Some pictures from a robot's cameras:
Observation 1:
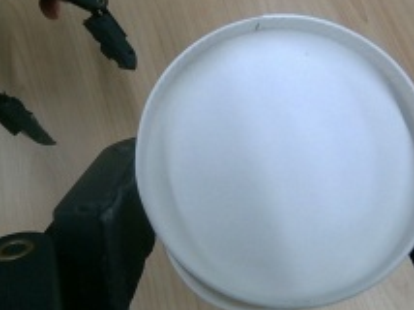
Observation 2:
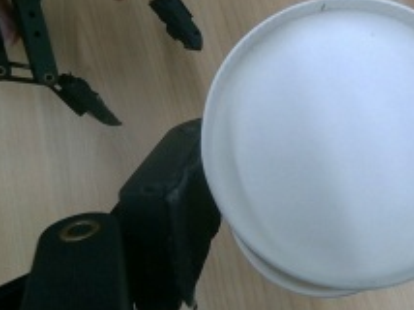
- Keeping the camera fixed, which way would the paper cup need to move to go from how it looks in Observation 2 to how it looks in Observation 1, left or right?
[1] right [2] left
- [2]
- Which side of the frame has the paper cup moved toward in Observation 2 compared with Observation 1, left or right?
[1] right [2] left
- [1]
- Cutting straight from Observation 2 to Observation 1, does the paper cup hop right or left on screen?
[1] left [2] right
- [1]
